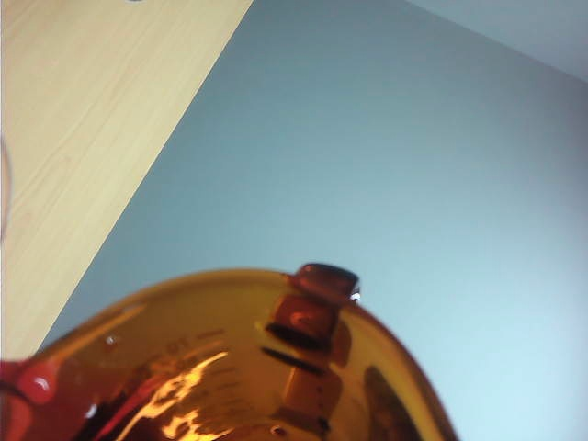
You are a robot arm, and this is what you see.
Q1. Identify the one closer to the camera: the spot at pixel 10,119 or the spot at pixel 110,197. Return JSON.
A1. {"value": "spot at pixel 10,119"}

Q2. Identify the one closer to the camera: the spot at pixel 157,64 or the spot at pixel 574,153. Return JSON.
A2. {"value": "spot at pixel 157,64"}

Q3. Depth of the spot at pixel 424,96 from the viewer? [mm] Return JSON.
A3. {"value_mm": 732}

Q4. Is the spot at pixel 422,55 in excess of 1000mm from the lens? Return JSON.
A4. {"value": false}

Q5. Please tell me the depth of the spot at pixel 314,78 as seen from the camera. [mm] Return JSON.
A5. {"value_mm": 718}

Q6. How distant is the spot at pixel 424,96 from the spot at pixel 10,119? [mm] Return JSON.
A6. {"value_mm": 614}

